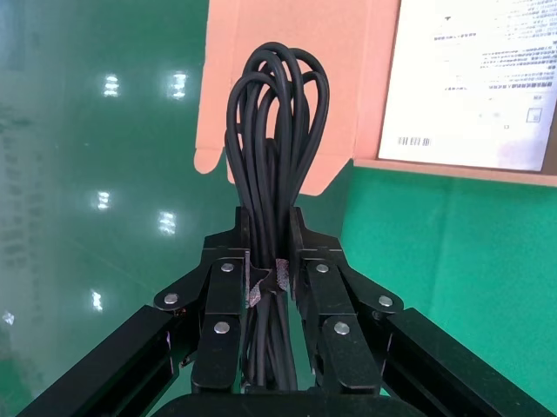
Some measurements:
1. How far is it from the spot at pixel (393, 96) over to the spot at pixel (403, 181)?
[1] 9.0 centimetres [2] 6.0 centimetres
1
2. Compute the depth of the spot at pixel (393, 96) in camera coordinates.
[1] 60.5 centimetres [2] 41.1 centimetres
2
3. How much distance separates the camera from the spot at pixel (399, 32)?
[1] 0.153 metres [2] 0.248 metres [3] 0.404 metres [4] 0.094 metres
3
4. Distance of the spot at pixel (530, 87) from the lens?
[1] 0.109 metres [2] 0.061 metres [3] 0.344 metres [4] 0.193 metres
3
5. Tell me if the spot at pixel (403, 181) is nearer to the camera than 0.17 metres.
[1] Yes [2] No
2
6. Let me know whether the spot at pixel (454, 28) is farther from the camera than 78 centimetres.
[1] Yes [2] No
2
